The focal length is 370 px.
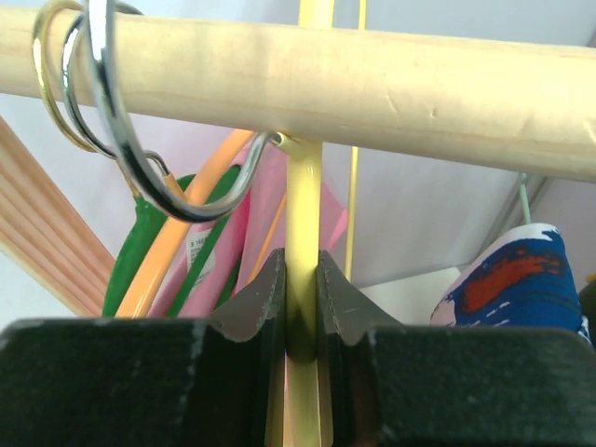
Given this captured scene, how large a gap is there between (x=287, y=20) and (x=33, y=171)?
0.229 m

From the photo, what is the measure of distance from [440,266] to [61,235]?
0.636 m

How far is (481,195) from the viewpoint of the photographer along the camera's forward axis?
1.887 ft

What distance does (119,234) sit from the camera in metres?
0.454

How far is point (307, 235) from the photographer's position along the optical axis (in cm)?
12.1

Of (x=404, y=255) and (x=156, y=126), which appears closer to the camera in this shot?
(x=156, y=126)

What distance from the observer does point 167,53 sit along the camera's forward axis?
0.315 feet

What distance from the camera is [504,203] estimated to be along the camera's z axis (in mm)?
599

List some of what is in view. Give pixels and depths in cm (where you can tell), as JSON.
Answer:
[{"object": "thin yellow hanger", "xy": [304, 209]}, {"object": "wooden rail", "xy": [419, 88], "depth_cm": 8.8}, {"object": "green hanger", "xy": [126, 270]}]

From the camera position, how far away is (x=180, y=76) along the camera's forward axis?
3.81 inches

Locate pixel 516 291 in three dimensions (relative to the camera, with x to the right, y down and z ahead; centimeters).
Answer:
(15.2, 6.4, 25.5)

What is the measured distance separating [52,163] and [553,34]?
541 mm

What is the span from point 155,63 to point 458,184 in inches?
20.70

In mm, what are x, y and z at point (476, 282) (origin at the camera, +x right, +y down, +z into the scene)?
(153, 72, 318)

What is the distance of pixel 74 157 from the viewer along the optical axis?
1.218ft

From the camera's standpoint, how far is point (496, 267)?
0.289m

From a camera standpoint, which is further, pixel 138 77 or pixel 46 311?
pixel 46 311

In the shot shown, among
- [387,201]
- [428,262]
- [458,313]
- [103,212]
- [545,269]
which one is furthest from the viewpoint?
[428,262]
